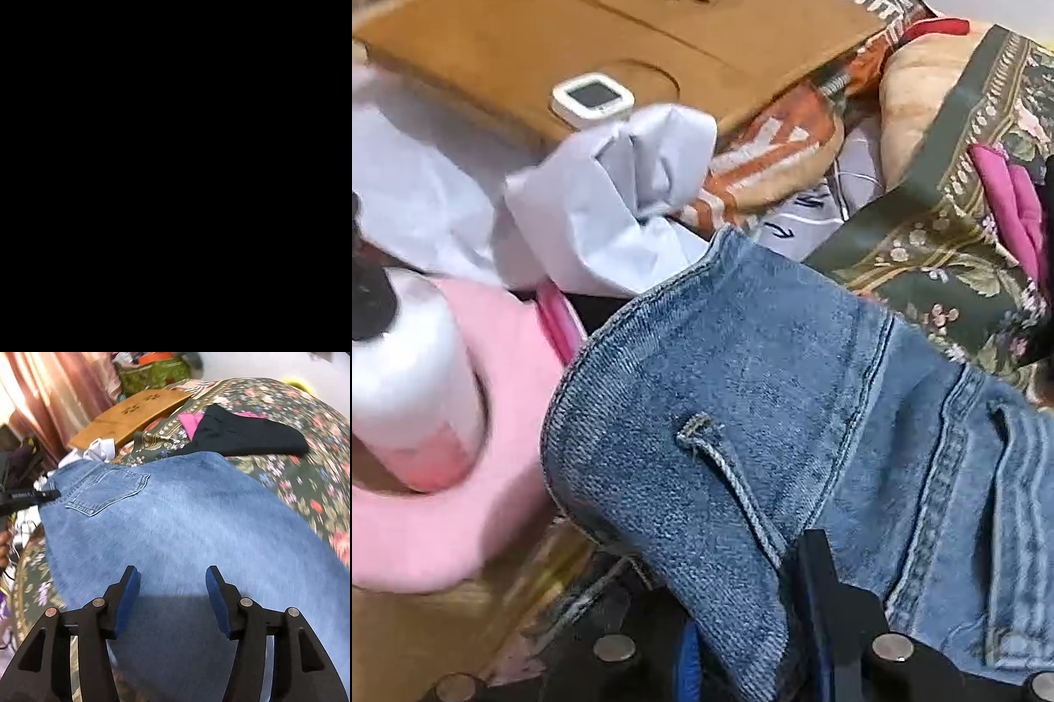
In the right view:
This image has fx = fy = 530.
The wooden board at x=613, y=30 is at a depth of 364 mm.
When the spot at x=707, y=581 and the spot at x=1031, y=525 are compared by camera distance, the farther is the spot at x=1031, y=525.
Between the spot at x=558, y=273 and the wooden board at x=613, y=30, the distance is 239 mm.
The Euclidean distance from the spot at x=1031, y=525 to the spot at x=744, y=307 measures 117 mm.
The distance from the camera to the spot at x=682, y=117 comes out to 283 mm.
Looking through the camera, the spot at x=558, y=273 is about 271 mm away.
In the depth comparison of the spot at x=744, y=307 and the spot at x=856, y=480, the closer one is the spot at x=856, y=480.
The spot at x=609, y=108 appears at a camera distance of 292 mm.
